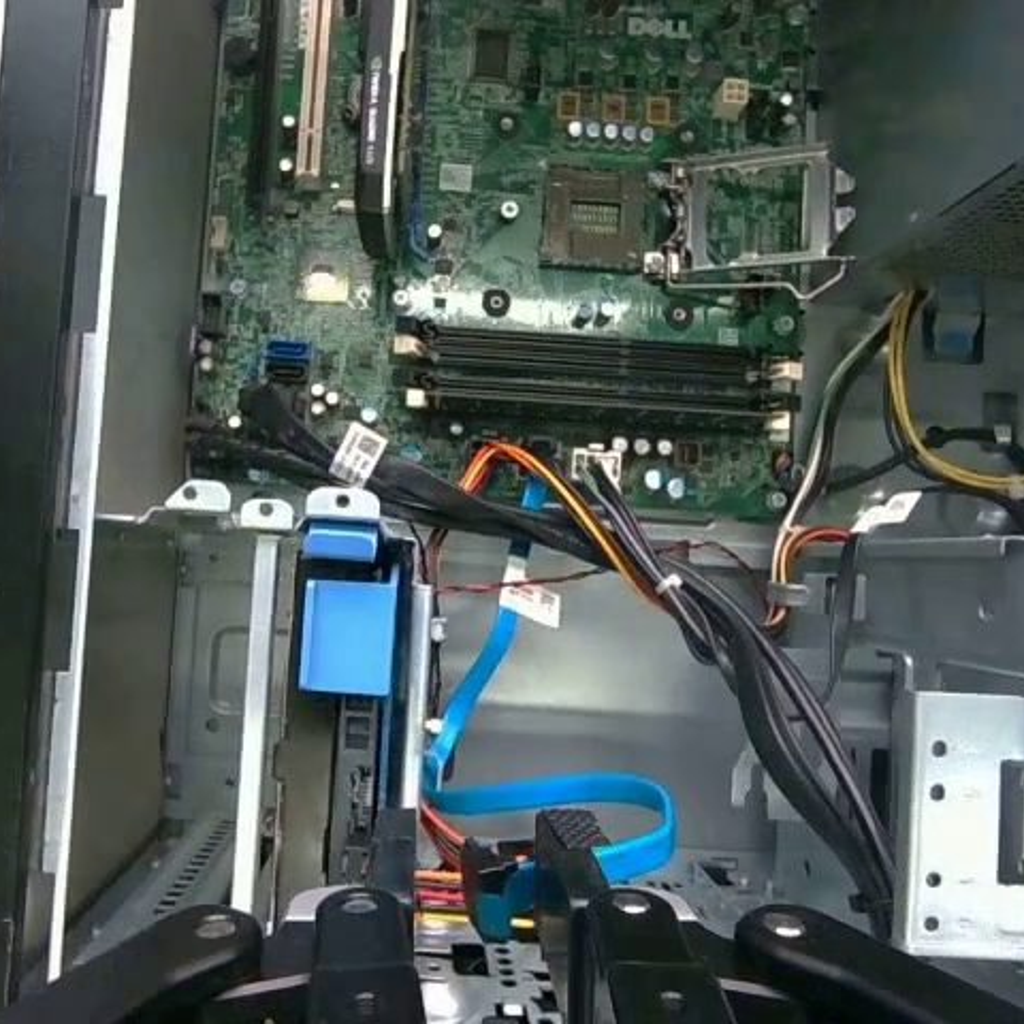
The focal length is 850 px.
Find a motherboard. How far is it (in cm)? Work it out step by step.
Pixel: (470, 197)
Edge pixels: (207, 222), (796, 262)
Apparent span = sqrt((796 - 207)^2 + (262 - 222)^2) = 590 px
Real span: about 23.3 cm
Depth = focal length * real span / apparent span = 850 * 23.3 / 590 = 33.6 cm
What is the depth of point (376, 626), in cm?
20.0
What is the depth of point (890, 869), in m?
0.222
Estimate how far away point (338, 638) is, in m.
0.199
